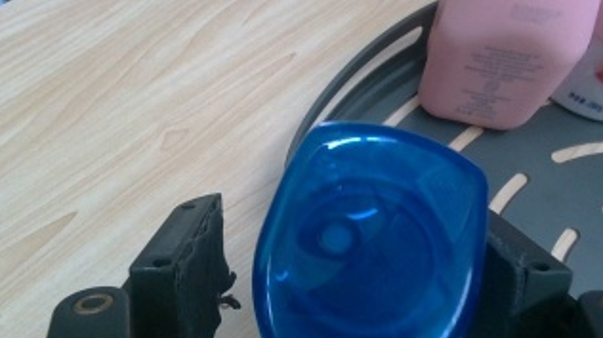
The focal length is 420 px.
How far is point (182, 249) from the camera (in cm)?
8.2
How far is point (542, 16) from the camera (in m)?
0.180
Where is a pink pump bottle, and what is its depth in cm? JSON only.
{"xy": [512, 29], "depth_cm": 18.6}
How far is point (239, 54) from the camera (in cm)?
29.1
